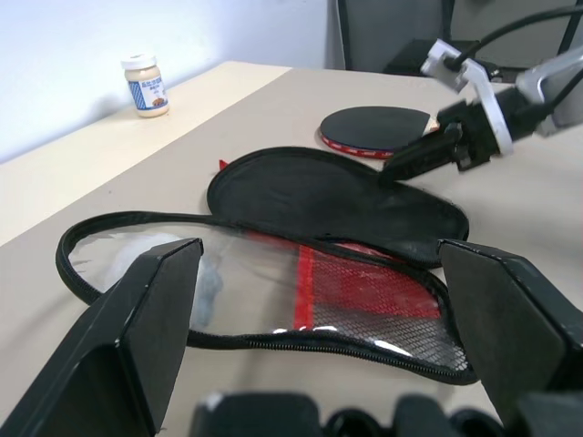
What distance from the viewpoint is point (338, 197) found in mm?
403

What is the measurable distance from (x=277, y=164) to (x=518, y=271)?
408mm

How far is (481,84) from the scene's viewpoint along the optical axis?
0.29m

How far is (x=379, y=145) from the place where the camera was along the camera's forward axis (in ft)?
1.65

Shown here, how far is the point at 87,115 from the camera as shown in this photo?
0.69 meters

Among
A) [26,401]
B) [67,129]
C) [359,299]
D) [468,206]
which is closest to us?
[26,401]

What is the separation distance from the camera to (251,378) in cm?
24.3

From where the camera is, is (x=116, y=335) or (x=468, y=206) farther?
(x=468, y=206)

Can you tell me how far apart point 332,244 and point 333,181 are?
117mm

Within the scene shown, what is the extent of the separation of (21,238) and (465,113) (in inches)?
18.15

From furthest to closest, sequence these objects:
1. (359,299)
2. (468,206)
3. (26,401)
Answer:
(468,206) → (359,299) → (26,401)

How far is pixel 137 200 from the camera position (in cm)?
43.3

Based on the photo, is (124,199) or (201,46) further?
(201,46)

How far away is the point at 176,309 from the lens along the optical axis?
0.264 ft

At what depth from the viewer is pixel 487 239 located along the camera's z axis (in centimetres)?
34.1

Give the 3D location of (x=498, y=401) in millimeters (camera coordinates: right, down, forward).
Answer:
(43, 38, 74)

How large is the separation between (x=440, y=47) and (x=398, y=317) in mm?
225

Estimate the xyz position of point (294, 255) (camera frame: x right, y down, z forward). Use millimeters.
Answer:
(4, 33, 326)

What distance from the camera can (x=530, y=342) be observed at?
6.5 centimetres

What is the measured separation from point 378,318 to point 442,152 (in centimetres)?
17.7

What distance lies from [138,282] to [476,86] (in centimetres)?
31.5

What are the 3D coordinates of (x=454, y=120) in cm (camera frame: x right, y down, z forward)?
(14.9, -9.0, 32.4)

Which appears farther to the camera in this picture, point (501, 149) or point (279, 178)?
point (279, 178)
